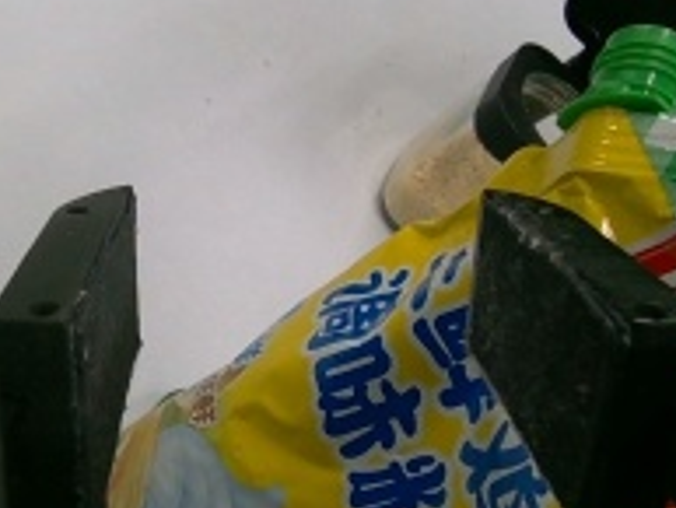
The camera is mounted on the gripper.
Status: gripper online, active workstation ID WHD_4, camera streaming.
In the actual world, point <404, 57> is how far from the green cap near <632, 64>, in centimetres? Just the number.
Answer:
30.7
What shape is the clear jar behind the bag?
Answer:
It looks roughly cylindrical with a rounded end.
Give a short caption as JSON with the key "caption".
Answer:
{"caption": "A yellow bag with blue Chinese writing between two black gripper fingers"}
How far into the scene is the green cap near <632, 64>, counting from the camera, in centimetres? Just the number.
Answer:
14.2
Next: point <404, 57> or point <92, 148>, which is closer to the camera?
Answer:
point <92, 148>
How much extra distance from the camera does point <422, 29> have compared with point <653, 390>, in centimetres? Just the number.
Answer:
38.8
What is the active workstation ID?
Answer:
The active workstation ID is WHD_4.
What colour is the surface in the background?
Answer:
Off-white or light grey
